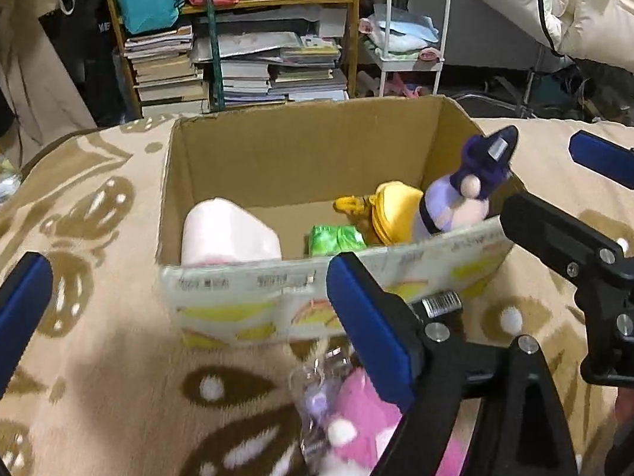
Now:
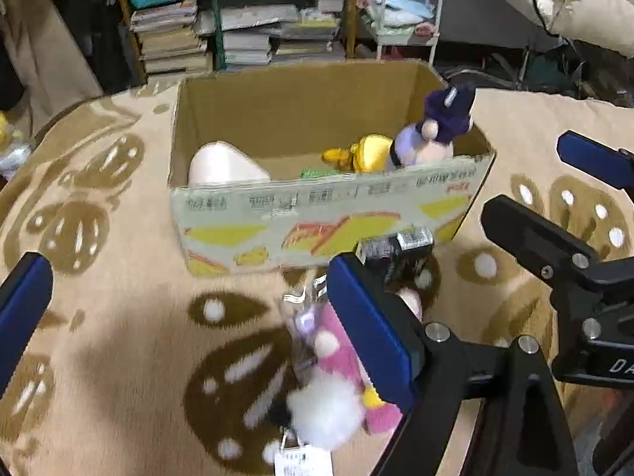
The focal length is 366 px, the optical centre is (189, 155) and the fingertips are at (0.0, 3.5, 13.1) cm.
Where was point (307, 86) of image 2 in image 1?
[318, 128]
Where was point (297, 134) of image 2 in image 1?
[306, 181]
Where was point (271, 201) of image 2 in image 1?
[283, 280]
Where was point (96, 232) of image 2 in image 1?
[79, 289]
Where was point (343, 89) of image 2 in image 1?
[358, 131]
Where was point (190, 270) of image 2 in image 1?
[184, 343]
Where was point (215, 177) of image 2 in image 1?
[214, 245]
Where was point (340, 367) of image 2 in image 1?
[357, 456]
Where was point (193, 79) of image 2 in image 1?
[188, 119]
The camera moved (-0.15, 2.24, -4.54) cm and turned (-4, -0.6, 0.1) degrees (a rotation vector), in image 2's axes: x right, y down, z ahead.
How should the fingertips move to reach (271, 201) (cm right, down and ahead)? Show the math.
Match in image 1: (283, 280)
Lens distortion: too large to triangulate
Depth ≈ 22.5 cm
Right of the camera ≈ 5.2 cm
Down from the camera ≈ 2.9 cm
From the fingertips = (right, down, depth) − fingertips = (5.2, 2.9, 22.5) − (0.0, 3.5, 13.1) = (5.2, -0.6, 9.4) cm
Would closing now pinch that exact spot? no
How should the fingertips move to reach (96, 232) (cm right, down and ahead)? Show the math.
Match in image 1: (79, 289)
Lens distortion: too large to triangulate
Depth ≈ 36.2 cm
Right of the camera ≈ -9.6 cm
Down from the camera ≈ 7.9 cm
From the fingertips = (right, down, depth) − fingertips = (-9.6, 7.9, 36.2) − (0.0, 3.5, 13.1) = (-9.6, 4.4, 23.1) cm
Would closing now pinch that exact spot? no
